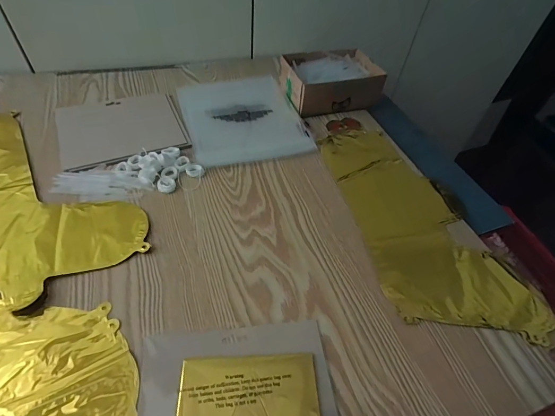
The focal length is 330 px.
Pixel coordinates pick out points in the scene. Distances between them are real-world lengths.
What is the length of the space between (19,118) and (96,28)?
23.2 cm

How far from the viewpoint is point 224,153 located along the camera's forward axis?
22.54 inches

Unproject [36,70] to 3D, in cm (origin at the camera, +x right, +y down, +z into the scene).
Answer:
(-49.7, -28.3, 68.5)

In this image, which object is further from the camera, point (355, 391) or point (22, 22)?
point (22, 22)

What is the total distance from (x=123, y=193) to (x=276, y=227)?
9.31 inches

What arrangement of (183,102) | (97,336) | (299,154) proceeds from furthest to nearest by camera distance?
(183,102) > (299,154) > (97,336)

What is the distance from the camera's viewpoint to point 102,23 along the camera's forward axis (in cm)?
65.8

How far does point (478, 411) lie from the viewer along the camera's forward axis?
1.146 feet

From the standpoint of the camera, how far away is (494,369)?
38.0cm

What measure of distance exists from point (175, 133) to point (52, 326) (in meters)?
0.35

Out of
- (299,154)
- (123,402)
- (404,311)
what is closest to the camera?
(123,402)

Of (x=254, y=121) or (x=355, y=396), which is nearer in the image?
(x=355, y=396)

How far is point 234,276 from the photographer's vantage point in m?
0.43

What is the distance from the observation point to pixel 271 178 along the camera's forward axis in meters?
0.55

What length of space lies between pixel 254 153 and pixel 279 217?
145mm

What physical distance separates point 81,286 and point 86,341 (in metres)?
0.07

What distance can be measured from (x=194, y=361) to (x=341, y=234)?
0.842 feet

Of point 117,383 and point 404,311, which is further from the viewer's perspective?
point 404,311

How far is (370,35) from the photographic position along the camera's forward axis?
1.02 meters

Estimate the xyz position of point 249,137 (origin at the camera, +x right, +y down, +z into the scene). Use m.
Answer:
(-0.052, -0.129, 0.603)

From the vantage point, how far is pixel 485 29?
1.01 m

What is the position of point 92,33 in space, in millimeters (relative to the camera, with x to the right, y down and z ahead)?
(-370, -349, 664)

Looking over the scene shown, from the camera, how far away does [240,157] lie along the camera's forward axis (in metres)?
0.57
